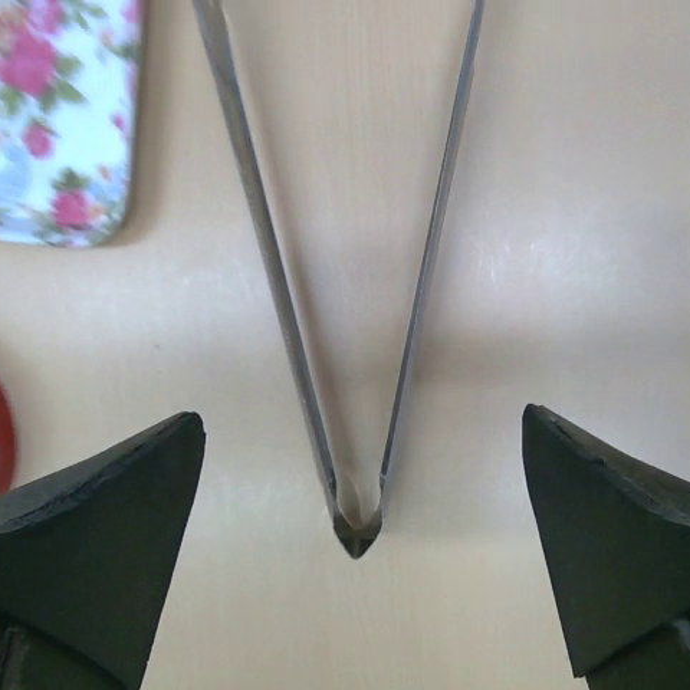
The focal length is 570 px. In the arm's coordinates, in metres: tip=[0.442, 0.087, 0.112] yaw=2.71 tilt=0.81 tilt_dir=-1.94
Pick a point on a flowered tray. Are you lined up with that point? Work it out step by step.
Flowered tray: at (28, 82)
Where the gripper would land if it went straight down: (385, 380)
Offset right in the picture ≈ -0.145 m
Offset up in the picture ≈ 0.125 m
Picture right, in the arm's axes = (cos(yaw), sin(yaw)) = (cos(2.71), sin(2.71)) = (-0.908, 0.418)
Picture up, in the arm's axes = (-sin(yaw), cos(yaw)) = (-0.418, -0.908)
Move = offset right × picture right + offset up × picture up = -0.145 × (-0.908, 0.418) + 0.125 × (-0.418, -0.908) = (0.079, -0.174) m
Goal = tip + move = (0.442, 0.087) + (0.079, -0.174) = (0.521, -0.087) m
Length of the move = √(0.079² + (-0.174)²) = 0.191 m
Lined up (within 0.02 m)? 0.191 ≥ 0.02, so no
